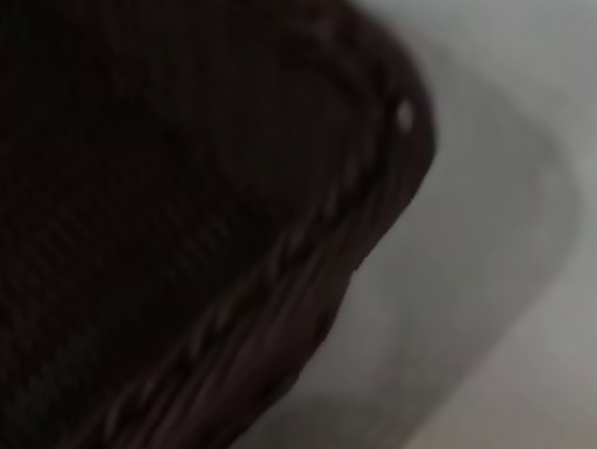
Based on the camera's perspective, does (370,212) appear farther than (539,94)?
No

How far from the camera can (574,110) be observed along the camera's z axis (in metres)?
0.33

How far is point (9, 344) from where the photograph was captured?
33.6cm

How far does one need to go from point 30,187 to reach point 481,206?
5.95 inches

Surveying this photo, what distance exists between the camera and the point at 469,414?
29.7cm

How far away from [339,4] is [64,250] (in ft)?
0.45

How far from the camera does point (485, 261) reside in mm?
313

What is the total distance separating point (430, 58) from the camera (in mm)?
345

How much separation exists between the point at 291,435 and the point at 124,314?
0.07 m

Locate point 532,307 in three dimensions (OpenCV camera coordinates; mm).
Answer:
(66, 23, 305)

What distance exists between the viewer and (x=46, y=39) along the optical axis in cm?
38.5

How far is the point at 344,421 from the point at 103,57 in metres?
0.15

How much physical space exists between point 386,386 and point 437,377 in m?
0.01

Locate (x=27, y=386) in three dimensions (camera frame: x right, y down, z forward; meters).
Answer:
(-0.084, 0.050, 0.329)

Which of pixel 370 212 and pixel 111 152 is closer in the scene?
pixel 370 212

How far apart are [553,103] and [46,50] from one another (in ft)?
0.59

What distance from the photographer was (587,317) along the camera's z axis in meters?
0.30

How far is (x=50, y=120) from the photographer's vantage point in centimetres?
37.0

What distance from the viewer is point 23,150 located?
36.8cm

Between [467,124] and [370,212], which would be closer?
[370,212]

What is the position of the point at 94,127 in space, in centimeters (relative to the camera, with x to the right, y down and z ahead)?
(-7.1, -3.3, 36.4)
